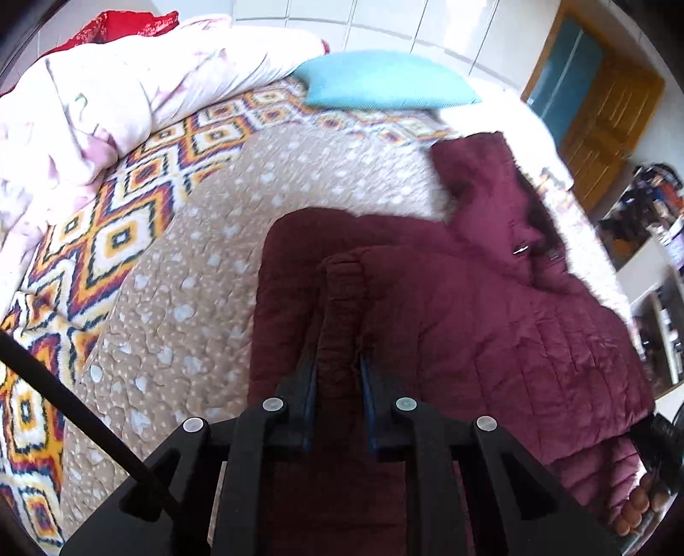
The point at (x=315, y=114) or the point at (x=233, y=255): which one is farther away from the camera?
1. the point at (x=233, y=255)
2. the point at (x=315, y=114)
2. the point at (x=315, y=114)
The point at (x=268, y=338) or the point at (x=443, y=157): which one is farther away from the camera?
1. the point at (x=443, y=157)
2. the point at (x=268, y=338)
1. the point at (x=443, y=157)
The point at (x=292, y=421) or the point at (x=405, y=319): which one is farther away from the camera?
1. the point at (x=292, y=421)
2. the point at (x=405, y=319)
2. the point at (x=405, y=319)
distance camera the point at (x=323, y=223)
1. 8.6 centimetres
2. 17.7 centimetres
2. 17.7 centimetres
